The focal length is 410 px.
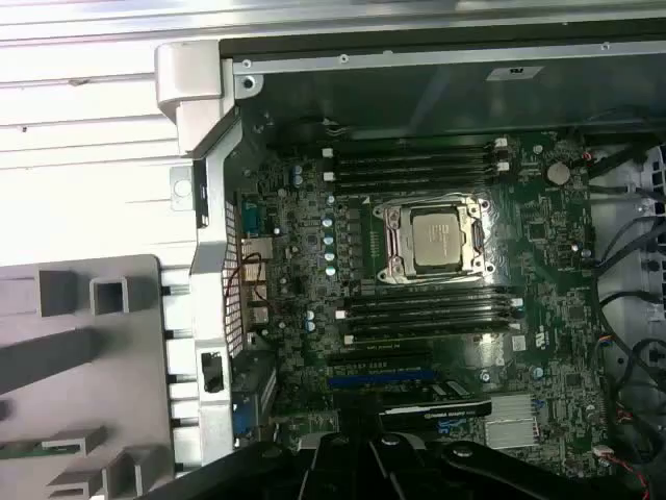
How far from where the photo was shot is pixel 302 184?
0.357 m

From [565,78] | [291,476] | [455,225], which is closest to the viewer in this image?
[291,476]

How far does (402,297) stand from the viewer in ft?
1.161

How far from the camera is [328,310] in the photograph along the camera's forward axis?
0.354 meters

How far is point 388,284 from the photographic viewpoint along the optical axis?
0.355 m

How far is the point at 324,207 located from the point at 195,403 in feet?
0.685

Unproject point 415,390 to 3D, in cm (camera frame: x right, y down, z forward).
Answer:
(6.3, 10.3, 31.3)

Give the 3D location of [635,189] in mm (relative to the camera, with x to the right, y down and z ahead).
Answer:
(272, -59, 366)

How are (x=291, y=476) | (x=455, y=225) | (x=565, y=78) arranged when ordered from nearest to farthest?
(x=291, y=476) → (x=565, y=78) → (x=455, y=225)

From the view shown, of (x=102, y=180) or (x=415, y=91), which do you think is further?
(x=102, y=180)

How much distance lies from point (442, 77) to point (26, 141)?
0.370 m

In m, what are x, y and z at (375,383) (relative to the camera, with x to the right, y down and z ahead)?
(0.035, 0.106, 0.340)

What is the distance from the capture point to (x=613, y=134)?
365 mm

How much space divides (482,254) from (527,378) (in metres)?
0.115

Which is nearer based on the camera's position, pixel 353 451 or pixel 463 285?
pixel 353 451

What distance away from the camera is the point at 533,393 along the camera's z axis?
355 millimetres

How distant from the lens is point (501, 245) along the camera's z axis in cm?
35.9

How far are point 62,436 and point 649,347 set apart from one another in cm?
51.2

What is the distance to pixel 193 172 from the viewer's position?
8.73 inches

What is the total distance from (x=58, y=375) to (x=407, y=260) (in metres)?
0.320

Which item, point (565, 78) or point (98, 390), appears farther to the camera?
point (98, 390)

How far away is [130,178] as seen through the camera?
0.373 meters

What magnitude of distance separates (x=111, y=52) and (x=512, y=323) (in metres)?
0.433
